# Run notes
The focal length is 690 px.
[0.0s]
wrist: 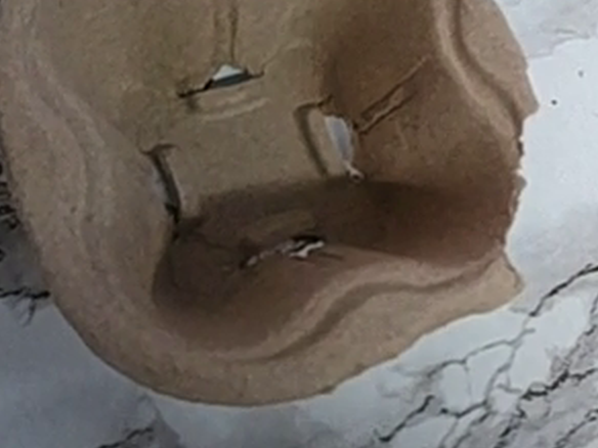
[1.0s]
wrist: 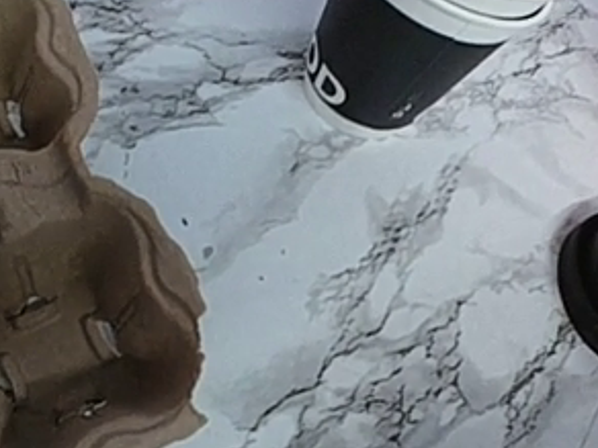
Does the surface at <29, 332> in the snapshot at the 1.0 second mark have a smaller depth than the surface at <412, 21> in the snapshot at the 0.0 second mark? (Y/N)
N
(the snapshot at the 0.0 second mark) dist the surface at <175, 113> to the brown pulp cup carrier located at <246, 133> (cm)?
1.8 centimeters
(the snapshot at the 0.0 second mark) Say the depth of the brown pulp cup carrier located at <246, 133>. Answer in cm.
16.8 centimeters
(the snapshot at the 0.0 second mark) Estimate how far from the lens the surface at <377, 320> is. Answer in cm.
11.9 centimeters
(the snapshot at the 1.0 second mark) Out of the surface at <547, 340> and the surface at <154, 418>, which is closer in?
The surface at <154, 418>
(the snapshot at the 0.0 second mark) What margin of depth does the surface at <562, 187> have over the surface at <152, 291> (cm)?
6.2 centimeters
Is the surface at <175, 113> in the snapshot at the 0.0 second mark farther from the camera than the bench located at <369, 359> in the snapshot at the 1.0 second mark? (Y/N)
N
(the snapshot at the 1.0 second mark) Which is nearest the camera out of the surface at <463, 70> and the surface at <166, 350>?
The surface at <166, 350>
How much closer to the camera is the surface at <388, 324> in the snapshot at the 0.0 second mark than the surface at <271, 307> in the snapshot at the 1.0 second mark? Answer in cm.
17.2 centimeters
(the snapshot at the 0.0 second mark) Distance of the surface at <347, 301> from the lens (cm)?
11.9 centimeters
